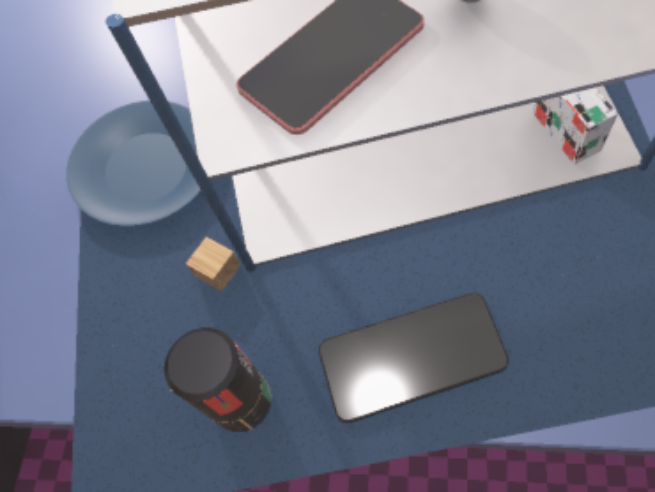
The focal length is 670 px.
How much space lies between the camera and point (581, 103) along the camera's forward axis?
61.7 cm

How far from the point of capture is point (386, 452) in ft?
1.894

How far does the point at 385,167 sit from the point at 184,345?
29.3 cm

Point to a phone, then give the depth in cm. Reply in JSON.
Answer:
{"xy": [330, 57], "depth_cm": 53.7}

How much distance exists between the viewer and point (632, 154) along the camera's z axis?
2.171 feet

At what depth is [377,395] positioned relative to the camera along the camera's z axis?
0.590 meters

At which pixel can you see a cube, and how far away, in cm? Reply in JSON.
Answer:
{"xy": [213, 264], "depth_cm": 63.6}

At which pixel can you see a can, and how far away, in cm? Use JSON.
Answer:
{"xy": [218, 379], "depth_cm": 48.3}

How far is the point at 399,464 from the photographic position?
1.398 m

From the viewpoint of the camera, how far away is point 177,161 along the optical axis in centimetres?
72.3

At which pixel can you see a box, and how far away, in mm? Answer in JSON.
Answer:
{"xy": [577, 123], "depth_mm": 619}

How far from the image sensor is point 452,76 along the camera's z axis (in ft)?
1.728

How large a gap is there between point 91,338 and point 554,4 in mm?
515

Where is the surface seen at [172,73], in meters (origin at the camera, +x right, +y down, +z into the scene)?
(-0.175, -0.197, 0.780)

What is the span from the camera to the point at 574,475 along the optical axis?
52.94 inches

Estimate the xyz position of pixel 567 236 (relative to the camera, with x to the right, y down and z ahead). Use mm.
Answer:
(236, -9, 640)
